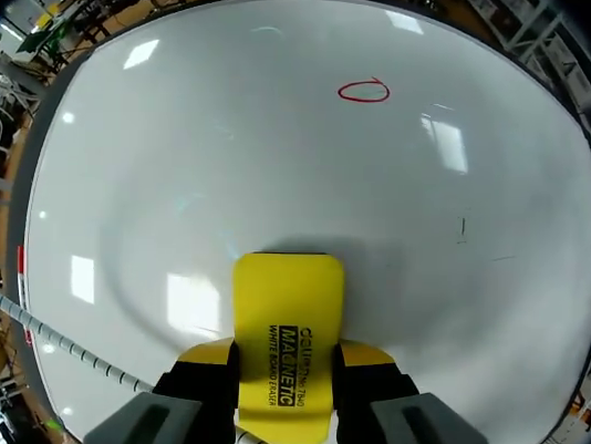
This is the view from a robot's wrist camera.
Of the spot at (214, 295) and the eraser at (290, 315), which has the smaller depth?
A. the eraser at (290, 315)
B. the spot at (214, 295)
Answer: A. the eraser at (290, 315)
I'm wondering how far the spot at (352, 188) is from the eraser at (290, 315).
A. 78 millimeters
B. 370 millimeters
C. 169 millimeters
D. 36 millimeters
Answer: A. 78 millimeters
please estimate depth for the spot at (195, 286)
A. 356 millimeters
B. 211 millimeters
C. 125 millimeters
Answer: C. 125 millimeters
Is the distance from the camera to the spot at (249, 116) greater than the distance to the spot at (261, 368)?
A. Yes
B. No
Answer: A. Yes
